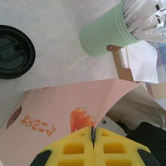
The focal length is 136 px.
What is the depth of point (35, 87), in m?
0.31
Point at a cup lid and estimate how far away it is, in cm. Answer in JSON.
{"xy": [8, 51], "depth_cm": 24.9}
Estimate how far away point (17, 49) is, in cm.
25.8
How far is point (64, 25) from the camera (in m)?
0.38
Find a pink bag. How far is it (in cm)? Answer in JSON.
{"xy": [53, 110], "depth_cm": 15.7}
